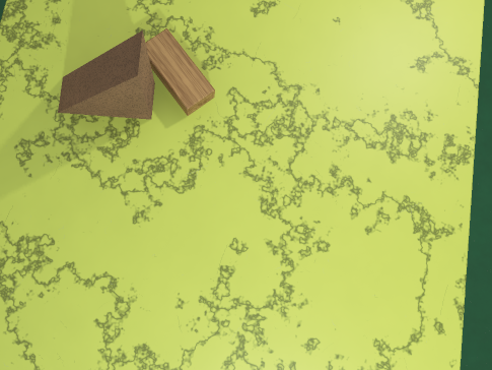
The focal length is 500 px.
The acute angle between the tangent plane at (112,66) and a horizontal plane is 51°.
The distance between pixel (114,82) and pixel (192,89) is 0.12 m.
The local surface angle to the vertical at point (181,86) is 90°.
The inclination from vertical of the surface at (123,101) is 0°.
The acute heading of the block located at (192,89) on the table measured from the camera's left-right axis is 53°.
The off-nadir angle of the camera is 11°.
